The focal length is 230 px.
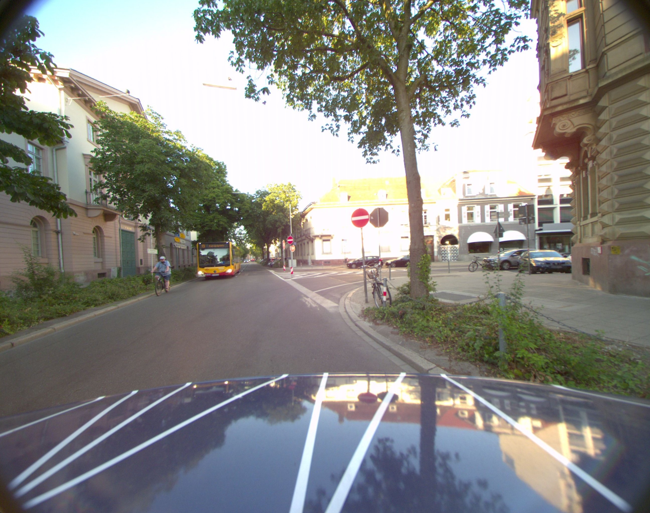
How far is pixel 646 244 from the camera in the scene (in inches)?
198

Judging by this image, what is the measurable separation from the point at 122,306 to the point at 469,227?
3535 centimetres

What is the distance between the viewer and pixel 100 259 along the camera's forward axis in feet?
58.0

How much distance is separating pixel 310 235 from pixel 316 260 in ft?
12.1

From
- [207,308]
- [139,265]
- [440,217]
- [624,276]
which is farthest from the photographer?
[440,217]

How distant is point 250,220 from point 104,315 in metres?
25.7

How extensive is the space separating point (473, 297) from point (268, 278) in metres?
14.0

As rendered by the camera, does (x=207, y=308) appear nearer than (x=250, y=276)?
Yes

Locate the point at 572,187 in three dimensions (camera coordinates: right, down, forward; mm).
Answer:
(8378, -2423, 7763)

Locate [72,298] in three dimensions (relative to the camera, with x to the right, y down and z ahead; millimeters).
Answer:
(-9460, 1457, 8509)

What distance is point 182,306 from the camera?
8333 mm

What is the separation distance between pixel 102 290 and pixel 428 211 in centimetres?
3276

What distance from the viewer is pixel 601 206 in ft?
19.6

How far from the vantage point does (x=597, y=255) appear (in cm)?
607

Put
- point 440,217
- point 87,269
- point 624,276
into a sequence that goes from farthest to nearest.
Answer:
point 440,217, point 87,269, point 624,276

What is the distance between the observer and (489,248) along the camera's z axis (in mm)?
31590

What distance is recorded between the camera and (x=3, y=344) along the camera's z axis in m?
4.85

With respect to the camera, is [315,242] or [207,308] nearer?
[207,308]

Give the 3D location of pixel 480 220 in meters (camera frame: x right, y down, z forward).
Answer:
(20.67, -5.19, 30.50)

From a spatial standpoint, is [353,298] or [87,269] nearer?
[353,298]

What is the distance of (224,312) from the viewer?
704 centimetres

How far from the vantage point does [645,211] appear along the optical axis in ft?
16.4

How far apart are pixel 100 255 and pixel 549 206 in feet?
160
